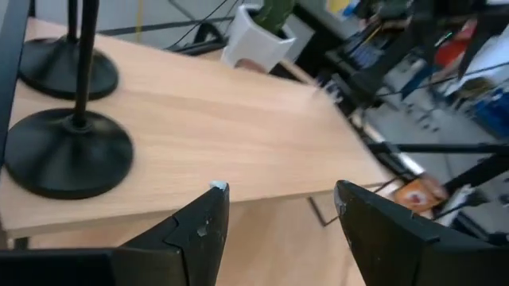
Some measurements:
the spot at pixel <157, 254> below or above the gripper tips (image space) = Below.
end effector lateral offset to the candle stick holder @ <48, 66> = Left 157 mm.
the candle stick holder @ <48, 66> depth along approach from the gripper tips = 92 mm.
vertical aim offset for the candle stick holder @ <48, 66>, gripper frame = Up 47 mm.
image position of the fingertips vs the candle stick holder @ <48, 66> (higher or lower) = Lower.
